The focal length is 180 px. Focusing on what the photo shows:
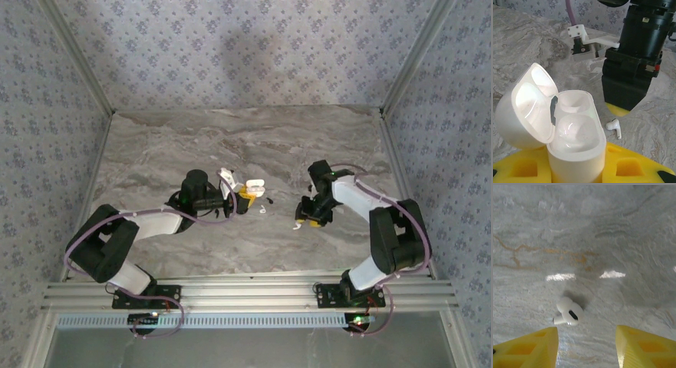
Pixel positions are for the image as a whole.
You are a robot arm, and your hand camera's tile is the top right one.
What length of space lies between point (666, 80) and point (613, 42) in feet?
0.90

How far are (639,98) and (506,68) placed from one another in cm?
27.2

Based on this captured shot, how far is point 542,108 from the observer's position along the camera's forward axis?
2.72 inches

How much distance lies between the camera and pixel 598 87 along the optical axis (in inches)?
14.54

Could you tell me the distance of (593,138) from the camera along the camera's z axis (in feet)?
0.21

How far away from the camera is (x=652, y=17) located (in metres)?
0.19

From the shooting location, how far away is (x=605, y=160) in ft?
0.22

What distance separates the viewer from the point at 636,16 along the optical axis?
198 millimetres

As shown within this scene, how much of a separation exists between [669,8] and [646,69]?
0.07 m

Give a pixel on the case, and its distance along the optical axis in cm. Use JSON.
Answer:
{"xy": [576, 147], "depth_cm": 6.1}

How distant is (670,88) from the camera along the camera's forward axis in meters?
0.41

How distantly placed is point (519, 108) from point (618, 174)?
0.04 meters

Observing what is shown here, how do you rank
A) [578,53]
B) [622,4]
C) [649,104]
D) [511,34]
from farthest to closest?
[511,34], [649,104], [578,53], [622,4]

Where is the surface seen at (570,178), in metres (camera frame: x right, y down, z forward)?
(-0.004, 0.028, 0.057)

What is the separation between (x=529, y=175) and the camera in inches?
2.70

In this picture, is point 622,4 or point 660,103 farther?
point 660,103

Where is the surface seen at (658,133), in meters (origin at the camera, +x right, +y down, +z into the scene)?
(0.123, 0.070, 0.310)

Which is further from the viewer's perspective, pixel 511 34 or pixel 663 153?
pixel 511 34
